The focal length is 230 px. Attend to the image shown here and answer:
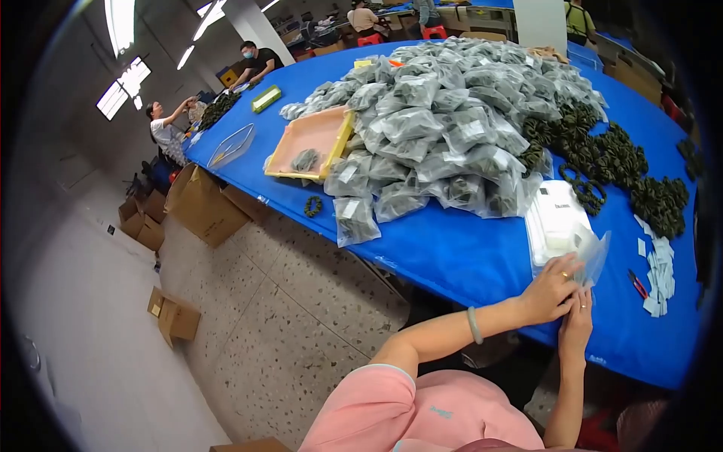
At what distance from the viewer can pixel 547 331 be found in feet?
0.970

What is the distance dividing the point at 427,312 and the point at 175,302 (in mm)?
2031

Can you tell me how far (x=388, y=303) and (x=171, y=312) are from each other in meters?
1.879

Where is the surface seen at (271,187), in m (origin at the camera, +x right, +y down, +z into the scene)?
(-0.346, -0.165, 0.852)

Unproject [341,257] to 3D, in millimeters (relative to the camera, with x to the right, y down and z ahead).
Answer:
(-118, 179, 1453)

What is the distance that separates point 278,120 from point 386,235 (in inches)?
46.24

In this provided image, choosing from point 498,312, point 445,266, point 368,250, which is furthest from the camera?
point 368,250

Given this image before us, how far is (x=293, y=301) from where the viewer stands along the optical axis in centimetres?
144.4

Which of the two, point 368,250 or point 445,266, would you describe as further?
point 368,250

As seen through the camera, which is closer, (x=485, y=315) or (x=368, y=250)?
(x=485, y=315)

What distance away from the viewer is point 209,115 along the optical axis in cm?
215.3

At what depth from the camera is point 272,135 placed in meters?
1.189

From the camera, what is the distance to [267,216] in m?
1.964

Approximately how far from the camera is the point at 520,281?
36.6 cm

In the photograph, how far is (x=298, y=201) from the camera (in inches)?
28.78

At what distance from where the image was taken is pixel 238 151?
3.963ft

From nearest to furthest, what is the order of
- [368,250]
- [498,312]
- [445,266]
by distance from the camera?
[498,312] < [445,266] < [368,250]

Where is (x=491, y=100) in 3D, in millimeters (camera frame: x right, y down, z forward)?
(325, -317, 435)

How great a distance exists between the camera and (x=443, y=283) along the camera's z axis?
1.433 feet

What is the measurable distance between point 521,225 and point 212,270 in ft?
8.154

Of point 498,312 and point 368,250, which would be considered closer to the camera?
point 498,312

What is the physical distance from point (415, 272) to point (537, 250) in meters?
0.274

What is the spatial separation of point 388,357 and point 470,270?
0.245 meters
